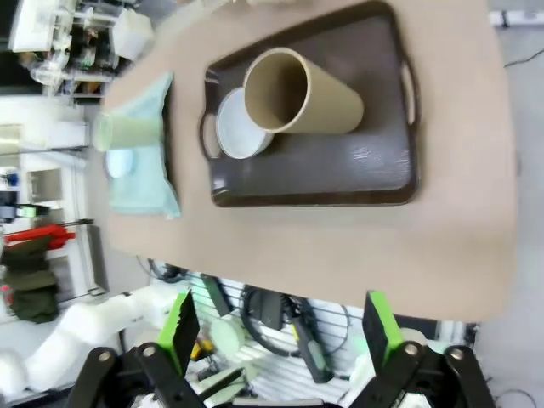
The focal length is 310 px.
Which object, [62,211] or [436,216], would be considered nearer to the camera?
[436,216]

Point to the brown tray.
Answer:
(341, 169)

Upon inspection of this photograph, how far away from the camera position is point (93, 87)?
2.876 metres

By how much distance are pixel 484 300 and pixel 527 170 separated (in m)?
0.881

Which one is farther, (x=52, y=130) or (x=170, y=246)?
(x=52, y=130)

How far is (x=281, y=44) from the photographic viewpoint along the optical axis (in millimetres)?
469

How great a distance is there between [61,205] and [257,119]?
4.225 metres

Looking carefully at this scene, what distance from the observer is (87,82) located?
2855 mm

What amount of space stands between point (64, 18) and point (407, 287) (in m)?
3.577

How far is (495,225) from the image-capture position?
0.314 meters

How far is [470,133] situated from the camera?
0.320 m

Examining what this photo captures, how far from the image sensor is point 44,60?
230.2cm

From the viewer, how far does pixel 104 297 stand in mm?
3747

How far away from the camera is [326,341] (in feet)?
2.204

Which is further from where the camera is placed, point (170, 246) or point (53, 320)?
point (53, 320)

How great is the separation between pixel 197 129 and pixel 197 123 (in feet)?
0.043

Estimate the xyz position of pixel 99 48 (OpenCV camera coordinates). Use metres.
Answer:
(-1.729, -1.595, 2.366)

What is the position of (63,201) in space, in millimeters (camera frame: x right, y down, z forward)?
(-2863, -129, 3467)
